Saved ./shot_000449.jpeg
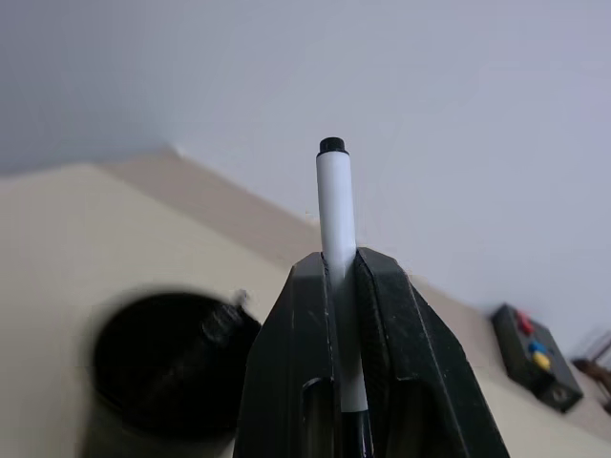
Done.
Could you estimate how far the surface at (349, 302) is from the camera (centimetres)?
8.8
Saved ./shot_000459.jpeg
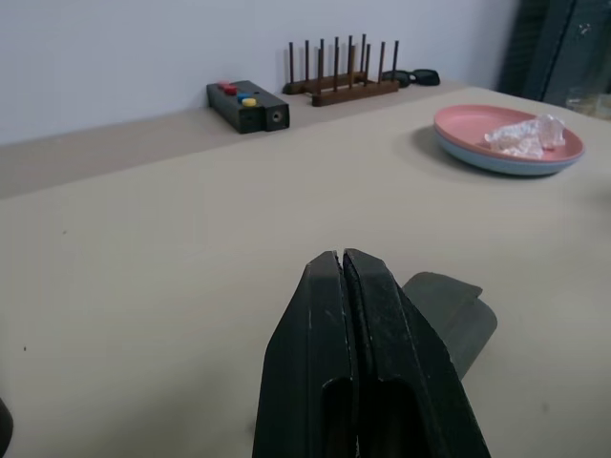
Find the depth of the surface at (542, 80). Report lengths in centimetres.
110.2
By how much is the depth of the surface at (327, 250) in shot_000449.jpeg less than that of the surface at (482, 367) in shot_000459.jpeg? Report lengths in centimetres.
13.9
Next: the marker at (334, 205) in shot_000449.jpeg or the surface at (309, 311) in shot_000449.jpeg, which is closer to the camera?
surface at (309, 311) in shot_000449.jpeg
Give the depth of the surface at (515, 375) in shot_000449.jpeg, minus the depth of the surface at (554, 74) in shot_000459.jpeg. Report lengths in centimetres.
-57.4
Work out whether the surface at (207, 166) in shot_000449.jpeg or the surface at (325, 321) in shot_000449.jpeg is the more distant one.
surface at (207, 166) in shot_000449.jpeg
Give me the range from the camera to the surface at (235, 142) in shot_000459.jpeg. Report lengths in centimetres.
53.7
